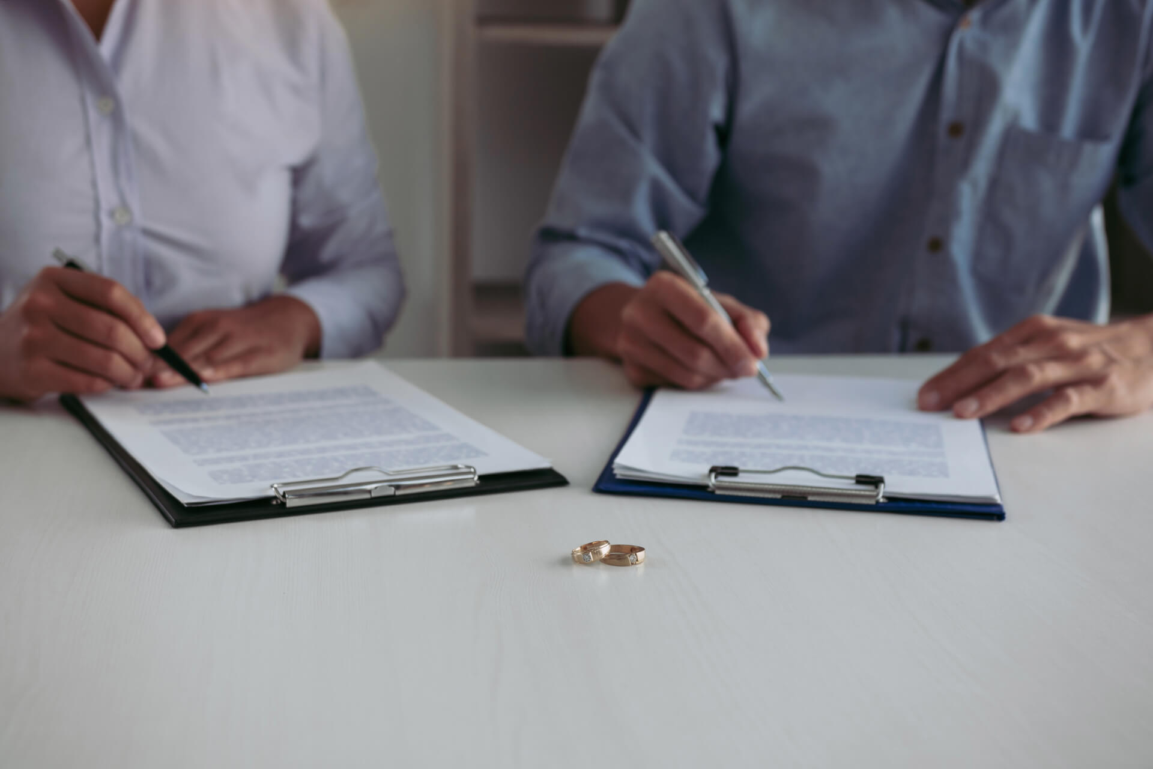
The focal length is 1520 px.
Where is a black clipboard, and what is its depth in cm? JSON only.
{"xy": [278, 506], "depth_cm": 80.1}
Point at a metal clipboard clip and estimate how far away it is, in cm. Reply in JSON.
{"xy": [374, 485], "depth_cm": 81.4}
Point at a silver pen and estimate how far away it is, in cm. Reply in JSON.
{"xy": [702, 288], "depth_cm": 104.5}
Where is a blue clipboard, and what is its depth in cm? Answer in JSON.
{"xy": [704, 494], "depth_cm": 83.6}
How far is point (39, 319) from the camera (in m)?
0.983
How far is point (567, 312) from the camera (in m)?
1.262
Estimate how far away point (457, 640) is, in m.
0.674
